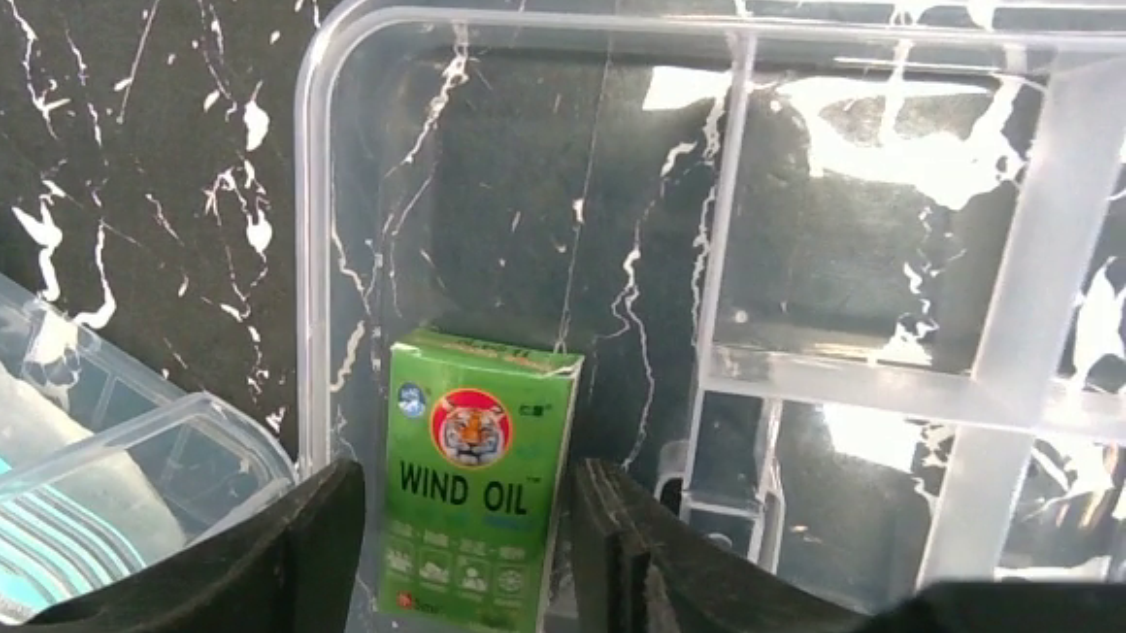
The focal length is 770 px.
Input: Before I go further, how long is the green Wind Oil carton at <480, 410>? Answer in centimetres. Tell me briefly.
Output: Best guess, 5.4 cm.
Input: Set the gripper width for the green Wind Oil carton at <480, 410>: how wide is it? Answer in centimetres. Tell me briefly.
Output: It measures about 3.1 cm.
